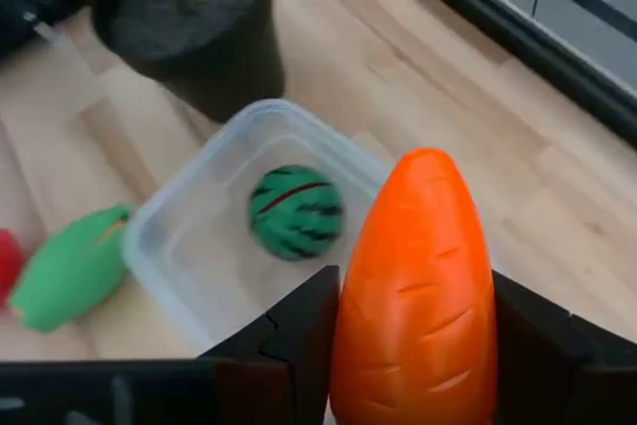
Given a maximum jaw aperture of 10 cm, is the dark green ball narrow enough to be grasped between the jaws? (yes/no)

Yes

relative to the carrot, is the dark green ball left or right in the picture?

Left

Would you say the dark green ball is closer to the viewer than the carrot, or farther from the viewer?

Farther

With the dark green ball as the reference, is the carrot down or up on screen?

Down

